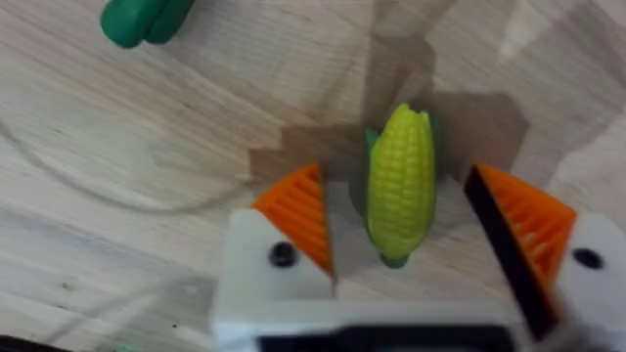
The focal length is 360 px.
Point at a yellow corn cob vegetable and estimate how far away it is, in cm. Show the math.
Pixel: (401, 182)
Edge pixels: (368, 184), (433, 184)
Size in pixels = 433 − 368 = 65 px
Real size ≈ 3.2 cm
Distance from the camera = focal length × real size ÷ size in pixels = 360 × 3.2 ÷ 65 = 17.7 cm
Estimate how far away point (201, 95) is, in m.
0.180
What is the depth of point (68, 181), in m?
0.202
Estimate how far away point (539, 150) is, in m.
0.196
